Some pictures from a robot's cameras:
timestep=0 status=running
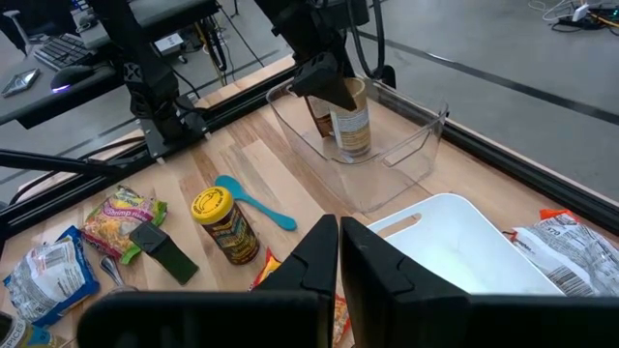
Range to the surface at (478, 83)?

216.2cm

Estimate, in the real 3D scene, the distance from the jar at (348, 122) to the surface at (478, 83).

209.8cm

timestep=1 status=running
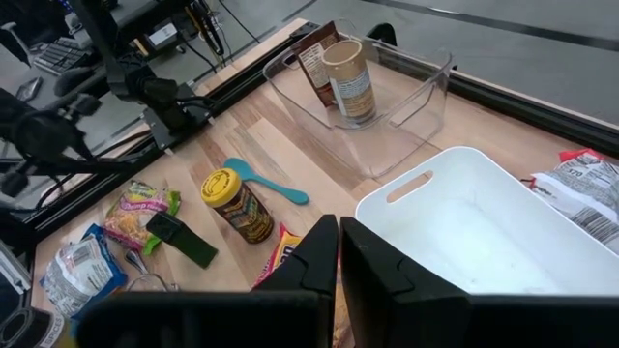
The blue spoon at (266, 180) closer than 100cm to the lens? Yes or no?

Yes

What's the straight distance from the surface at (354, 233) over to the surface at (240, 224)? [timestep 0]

32.0cm

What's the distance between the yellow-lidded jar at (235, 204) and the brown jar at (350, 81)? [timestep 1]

23.4cm

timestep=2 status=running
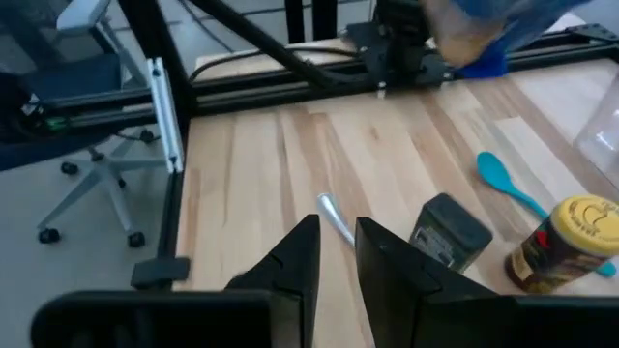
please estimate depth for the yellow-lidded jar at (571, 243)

23.9cm

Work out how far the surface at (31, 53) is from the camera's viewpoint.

116.5cm

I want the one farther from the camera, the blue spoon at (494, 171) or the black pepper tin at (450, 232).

The blue spoon

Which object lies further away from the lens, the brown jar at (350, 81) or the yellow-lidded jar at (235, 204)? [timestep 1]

The brown jar

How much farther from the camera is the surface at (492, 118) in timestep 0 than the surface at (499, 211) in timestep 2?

152.4cm

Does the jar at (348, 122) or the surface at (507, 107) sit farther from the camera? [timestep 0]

The surface at (507, 107)

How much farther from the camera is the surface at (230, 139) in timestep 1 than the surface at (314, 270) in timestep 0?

53.8cm

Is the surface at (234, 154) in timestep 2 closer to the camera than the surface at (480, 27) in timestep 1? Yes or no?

Yes

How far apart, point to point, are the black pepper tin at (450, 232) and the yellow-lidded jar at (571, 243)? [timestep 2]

8.6cm

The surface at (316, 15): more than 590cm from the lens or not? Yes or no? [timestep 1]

No

